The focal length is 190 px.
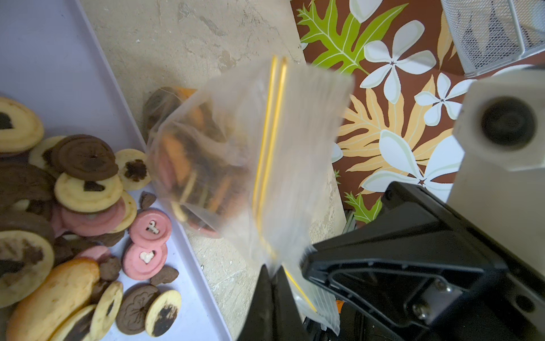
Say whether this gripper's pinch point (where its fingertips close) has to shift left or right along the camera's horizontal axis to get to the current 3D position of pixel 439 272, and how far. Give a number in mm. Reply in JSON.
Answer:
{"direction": "right", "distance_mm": 80}

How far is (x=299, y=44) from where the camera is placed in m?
0.461

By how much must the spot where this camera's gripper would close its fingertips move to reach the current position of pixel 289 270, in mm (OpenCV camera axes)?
(10, 1, 8)

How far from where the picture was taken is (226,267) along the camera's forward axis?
0.715ft

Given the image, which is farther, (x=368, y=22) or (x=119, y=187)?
(x=368, y=22)

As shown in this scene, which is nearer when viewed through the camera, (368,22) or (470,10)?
(470,10)

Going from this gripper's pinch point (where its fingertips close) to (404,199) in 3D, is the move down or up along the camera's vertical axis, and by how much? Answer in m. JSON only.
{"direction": "up", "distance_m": 0.030}

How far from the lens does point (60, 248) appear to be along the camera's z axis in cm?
10.8

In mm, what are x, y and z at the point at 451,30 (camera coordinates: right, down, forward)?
(316, -226, 334)

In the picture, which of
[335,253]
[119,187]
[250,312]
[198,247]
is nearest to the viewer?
[250,312]

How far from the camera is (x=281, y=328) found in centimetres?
6.1

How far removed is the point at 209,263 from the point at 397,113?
1.639ft

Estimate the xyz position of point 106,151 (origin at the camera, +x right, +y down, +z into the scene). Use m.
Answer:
(-0.113, -0.011, 0.131)

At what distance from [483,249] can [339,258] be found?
7.0cm

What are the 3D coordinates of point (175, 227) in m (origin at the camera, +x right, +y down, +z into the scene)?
(-0.086, 0.050, 0.172)

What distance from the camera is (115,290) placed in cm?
12.5

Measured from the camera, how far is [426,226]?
0.107m

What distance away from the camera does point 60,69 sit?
0.132m

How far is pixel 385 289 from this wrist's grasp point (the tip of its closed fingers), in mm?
77

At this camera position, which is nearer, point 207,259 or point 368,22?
point 207,259

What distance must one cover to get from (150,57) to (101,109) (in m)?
0.070

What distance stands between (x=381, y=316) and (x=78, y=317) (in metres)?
0.171

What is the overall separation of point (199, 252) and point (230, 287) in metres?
0.059

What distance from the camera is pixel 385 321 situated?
0.109m

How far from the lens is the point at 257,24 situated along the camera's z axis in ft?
1.101

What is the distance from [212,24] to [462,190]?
0.304m

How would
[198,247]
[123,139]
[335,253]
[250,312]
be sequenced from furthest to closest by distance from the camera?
1. [198,247]
2. [123,139]
3. [335,253]
4. [250,312]
